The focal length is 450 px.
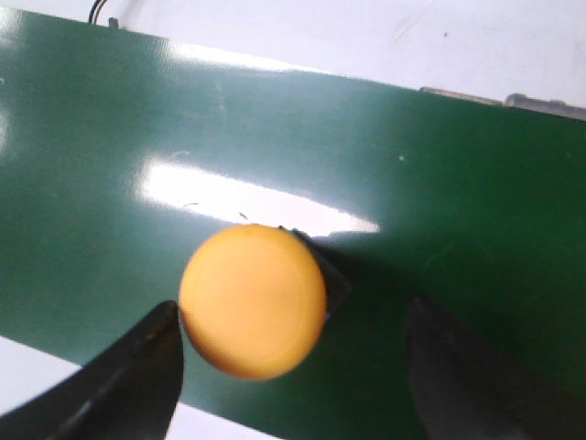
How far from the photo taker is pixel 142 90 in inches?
8.12

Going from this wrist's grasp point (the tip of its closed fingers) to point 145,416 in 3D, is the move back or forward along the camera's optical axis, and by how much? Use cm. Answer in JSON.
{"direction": "back", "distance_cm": 2.8}

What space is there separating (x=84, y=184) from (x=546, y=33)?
0.829 ft

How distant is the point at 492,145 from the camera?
17.9cm

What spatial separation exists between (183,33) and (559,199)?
9.02 inches

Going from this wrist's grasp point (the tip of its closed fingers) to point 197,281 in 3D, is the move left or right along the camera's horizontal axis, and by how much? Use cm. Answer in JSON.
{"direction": "left", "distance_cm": 2.6}

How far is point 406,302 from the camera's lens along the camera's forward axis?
179 mm

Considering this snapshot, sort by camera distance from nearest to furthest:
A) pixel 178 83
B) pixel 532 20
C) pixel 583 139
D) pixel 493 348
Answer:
pixel 493 348
pixel 583 139
pixel 178 83
pixel 532 20

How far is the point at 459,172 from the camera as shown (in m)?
0.180

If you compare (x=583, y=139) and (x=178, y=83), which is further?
(x=178, y=83)

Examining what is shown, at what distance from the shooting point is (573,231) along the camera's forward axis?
0.172m

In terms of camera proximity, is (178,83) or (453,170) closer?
(453,170)

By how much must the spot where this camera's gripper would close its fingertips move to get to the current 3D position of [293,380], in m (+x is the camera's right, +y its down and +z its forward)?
(-0.002, 0.037, 0.066)

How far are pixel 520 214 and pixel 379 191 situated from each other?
54 mm

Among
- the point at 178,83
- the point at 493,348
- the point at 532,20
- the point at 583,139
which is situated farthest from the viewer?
the point at 532,20

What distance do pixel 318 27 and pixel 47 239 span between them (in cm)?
18.8

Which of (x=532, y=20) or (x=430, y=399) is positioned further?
(x=532, y=20)

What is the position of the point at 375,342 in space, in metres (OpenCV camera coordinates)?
(0.034, 0.053, 0.179)

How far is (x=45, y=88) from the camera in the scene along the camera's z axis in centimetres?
21.5

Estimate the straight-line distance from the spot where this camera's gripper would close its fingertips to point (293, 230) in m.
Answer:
0.076

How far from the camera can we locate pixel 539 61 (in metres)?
0.248

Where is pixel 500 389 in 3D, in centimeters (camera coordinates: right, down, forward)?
(3.4, 2.9, 7.3)

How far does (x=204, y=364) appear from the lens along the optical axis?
19.0cm

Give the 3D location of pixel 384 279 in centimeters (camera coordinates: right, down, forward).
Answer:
(3.8, 2.8, 18.1)

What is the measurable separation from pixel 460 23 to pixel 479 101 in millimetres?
100

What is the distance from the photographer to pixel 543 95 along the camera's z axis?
0.807ft

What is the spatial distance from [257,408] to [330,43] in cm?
20.1
